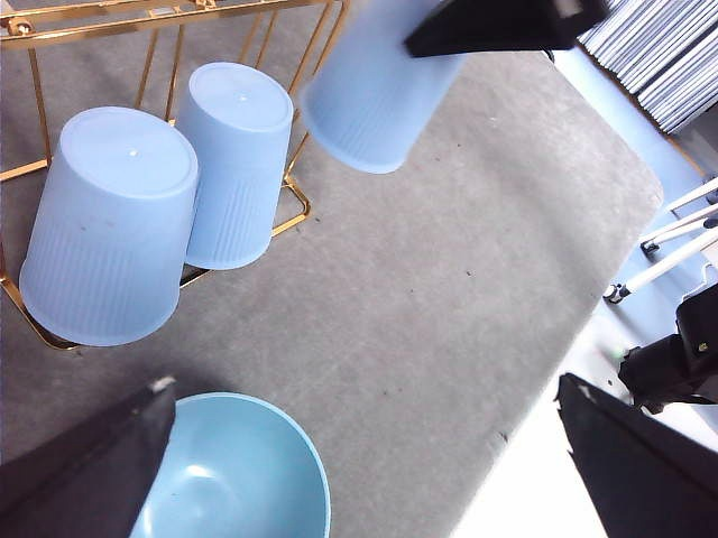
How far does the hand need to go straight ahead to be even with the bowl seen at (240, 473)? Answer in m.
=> 0.141 metres
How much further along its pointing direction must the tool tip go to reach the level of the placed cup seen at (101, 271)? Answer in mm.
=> 120 millimetres
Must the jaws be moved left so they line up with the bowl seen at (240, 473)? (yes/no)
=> Yes
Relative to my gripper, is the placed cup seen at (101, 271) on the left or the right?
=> Left
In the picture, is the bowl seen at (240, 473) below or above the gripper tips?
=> Below
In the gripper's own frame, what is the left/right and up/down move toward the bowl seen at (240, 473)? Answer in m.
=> Left 0.078 metres, down 0.153 metres
